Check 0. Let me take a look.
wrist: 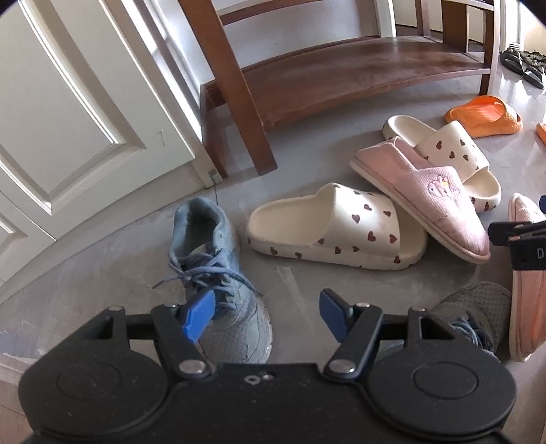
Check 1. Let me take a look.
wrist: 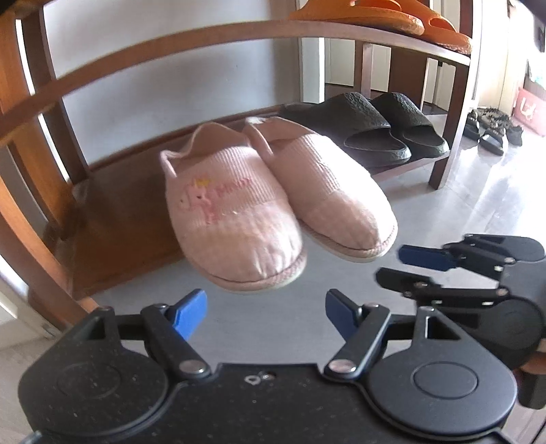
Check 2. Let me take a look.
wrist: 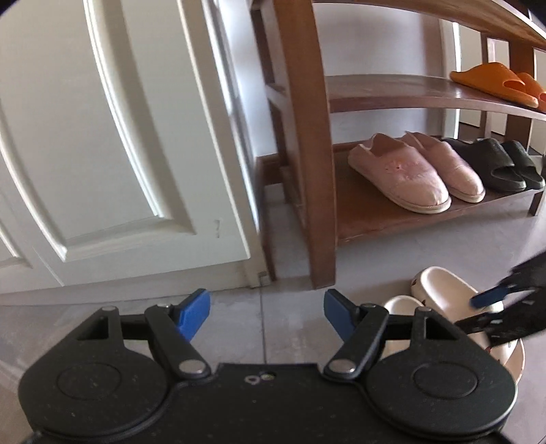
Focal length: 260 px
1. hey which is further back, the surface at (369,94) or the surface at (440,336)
surface at (369,94)
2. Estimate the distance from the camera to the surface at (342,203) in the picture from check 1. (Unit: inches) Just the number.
8.1
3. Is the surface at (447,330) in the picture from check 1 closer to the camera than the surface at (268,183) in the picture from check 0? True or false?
True
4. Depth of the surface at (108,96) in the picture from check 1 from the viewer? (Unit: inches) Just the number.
14.9
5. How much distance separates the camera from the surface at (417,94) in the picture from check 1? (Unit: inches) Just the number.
16.2
